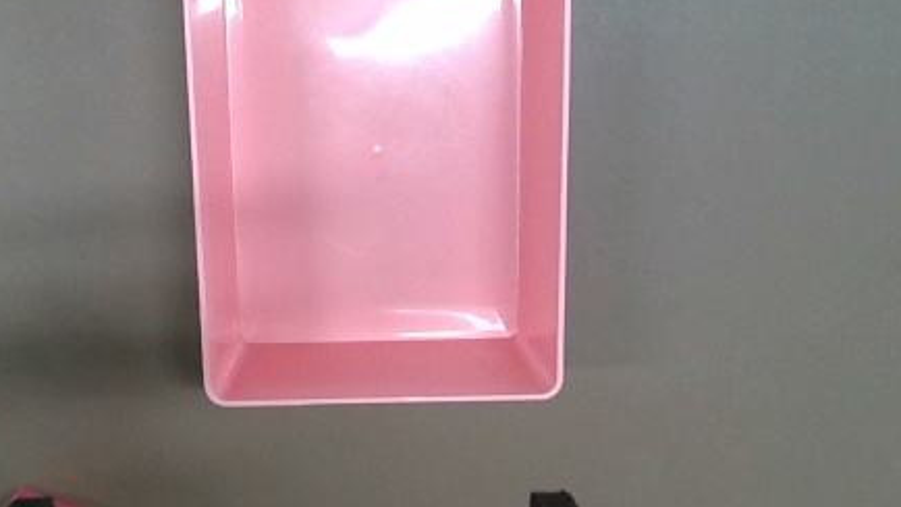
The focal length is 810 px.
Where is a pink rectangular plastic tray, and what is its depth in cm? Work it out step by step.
Position in the image: (378, 372)
Opposite edges: (192, 159), (568, 150)
Size in the image = sqrt((568 - 192)^2 + (159 - 150)^2) = 376 px
Physical size: about 24.6 cm
Distance = focal length * physical size / size in the image = 810 * 24.6 / 376 = 53.0 cm
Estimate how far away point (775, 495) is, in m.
0.659
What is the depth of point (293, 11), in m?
0.593
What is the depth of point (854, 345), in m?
0.635
